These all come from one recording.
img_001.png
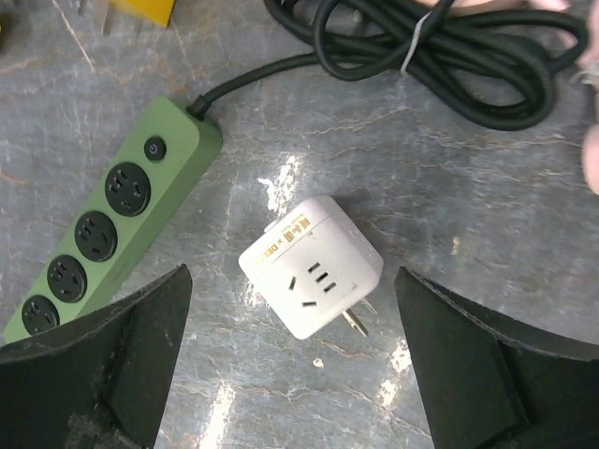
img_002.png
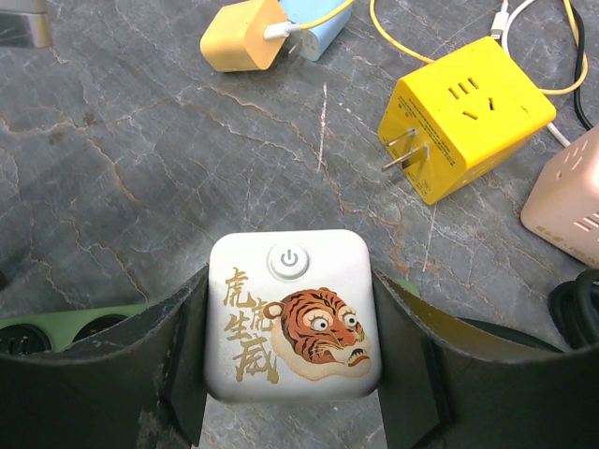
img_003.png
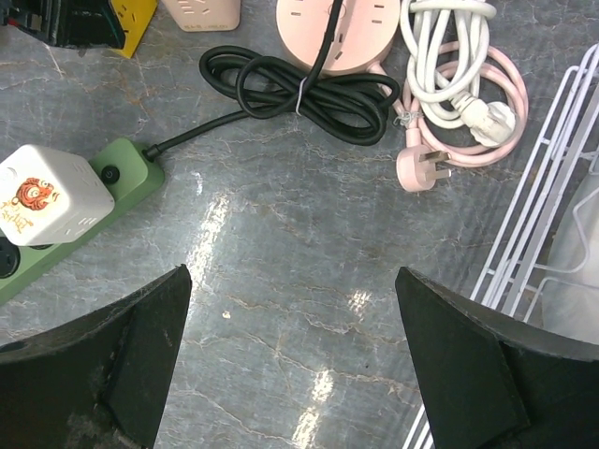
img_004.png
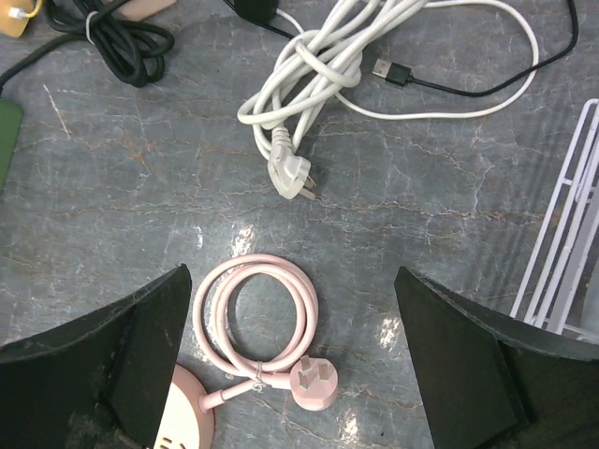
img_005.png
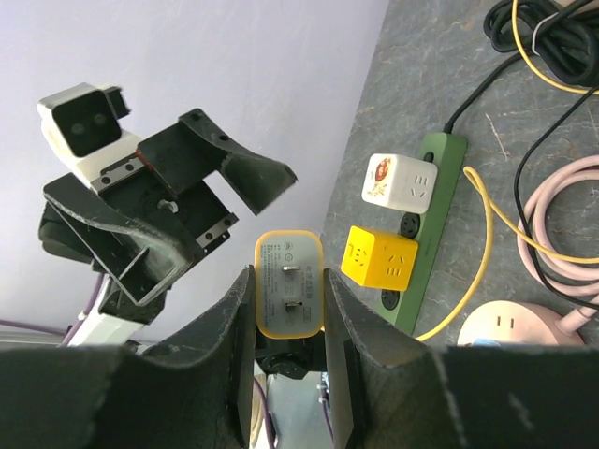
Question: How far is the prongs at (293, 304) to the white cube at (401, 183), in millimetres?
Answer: approximately 283 millimeters

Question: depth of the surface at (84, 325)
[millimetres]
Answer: approximately 431 millimeters

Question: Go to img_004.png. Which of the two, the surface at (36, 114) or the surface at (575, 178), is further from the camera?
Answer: the surface at (36, 114)

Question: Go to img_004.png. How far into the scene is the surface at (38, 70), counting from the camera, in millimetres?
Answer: approximately 371 millimeters

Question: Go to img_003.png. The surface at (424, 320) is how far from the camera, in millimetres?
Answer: approximately 118 millimeters

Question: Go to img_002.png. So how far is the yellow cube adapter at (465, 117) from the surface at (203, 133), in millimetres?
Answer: approximately 159 millimeters

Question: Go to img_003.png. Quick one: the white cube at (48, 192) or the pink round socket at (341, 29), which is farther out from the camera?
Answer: the pink round socket

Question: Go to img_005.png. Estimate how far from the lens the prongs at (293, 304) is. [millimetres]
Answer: approximately 137 millimeters

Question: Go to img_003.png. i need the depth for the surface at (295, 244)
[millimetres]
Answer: approximately 324 millimeters

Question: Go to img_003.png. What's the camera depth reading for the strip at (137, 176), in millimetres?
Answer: approximately 309 millimeters

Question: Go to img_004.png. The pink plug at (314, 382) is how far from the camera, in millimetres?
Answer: approximately 271 millimeters

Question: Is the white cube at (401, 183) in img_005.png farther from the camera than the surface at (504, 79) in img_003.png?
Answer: yes

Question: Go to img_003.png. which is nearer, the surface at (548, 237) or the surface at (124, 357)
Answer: the surface at (124, 357)

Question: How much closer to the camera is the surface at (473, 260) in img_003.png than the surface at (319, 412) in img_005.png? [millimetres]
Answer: 327 millimeters

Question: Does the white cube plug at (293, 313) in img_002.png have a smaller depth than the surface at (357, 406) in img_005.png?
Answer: no

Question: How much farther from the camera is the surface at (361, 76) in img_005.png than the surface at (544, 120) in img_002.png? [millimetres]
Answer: 572 millimeters

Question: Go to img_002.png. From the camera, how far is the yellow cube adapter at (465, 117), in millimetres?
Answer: approximately 180 millimeters

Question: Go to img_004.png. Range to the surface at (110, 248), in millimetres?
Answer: approximately 338 millimeters

